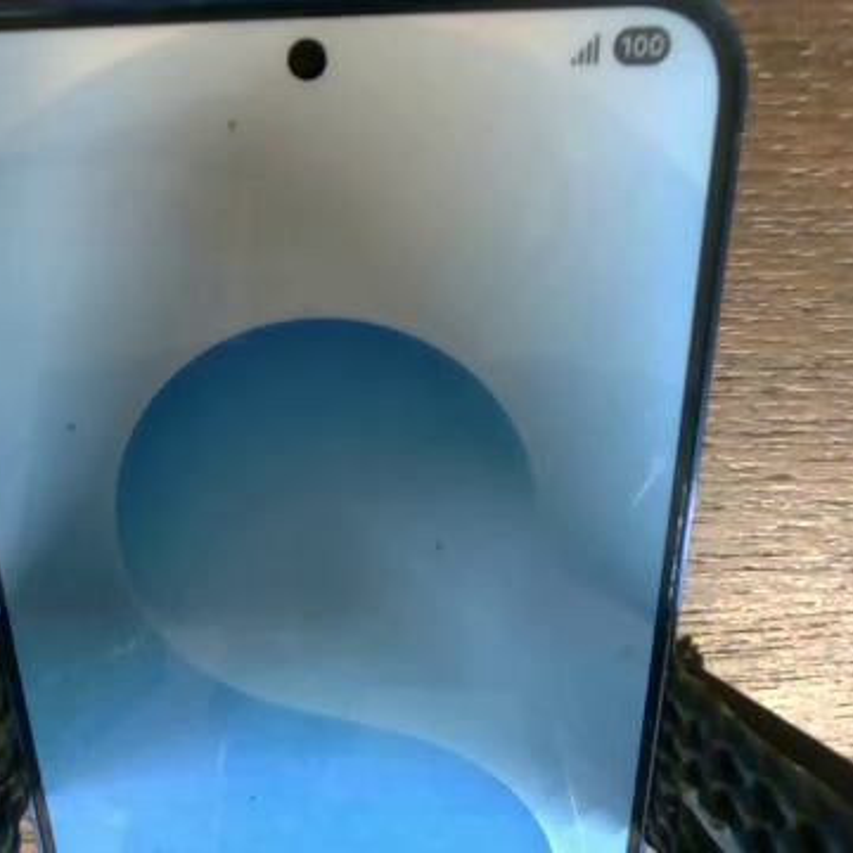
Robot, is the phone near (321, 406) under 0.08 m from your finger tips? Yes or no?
yes
